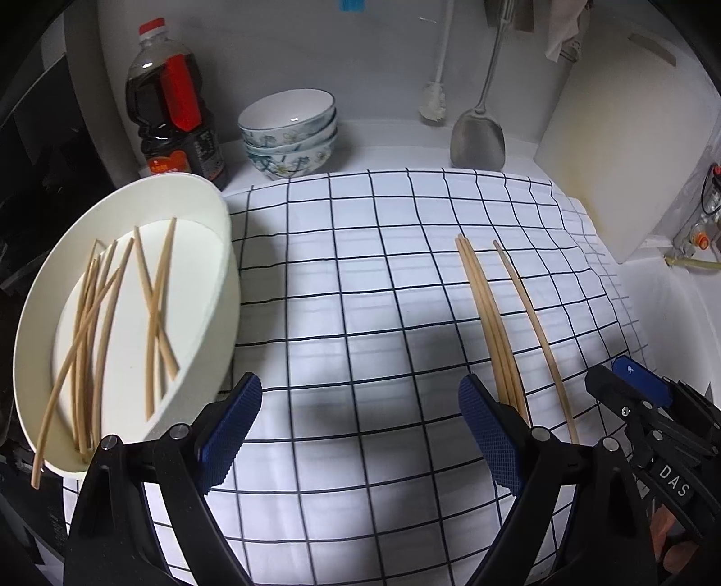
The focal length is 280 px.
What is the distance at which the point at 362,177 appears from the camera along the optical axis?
0.30 meters

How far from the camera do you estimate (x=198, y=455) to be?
61 millimetres

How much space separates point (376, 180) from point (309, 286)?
0.497 feet

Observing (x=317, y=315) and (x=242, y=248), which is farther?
(x=242, y=248)

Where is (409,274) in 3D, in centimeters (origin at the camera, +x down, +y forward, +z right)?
(-2.5, 25.4, 4.6)

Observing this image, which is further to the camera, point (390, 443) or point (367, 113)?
point (367, 113)

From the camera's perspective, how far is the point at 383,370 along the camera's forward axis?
0.674ft

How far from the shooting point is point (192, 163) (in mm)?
251

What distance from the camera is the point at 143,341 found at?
0.586 ft

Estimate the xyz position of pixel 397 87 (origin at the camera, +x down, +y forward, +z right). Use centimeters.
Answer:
(-31.0, 30.9, 5.3)

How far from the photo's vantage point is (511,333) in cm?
22.6

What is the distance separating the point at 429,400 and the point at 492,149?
34.0 centimetres

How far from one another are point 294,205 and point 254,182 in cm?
9.7

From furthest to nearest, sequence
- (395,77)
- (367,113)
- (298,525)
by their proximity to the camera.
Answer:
(367,113) → (395,77) → (298,525)

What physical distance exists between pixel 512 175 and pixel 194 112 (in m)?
0.41

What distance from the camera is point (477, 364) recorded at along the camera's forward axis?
0.689ft

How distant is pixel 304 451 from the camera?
0.17 m
